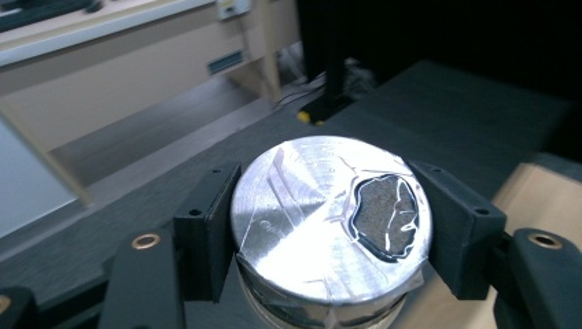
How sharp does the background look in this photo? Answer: The background looks somewhat blurry.
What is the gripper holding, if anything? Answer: It is holding a round object with a shiny silver top between its black jaws.
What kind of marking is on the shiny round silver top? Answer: A dark grey irregular patch
Could you estimate how far pixel (x=461, y=118) is from the camera? Measure in centimetres. Answer: 37.3 centimeters
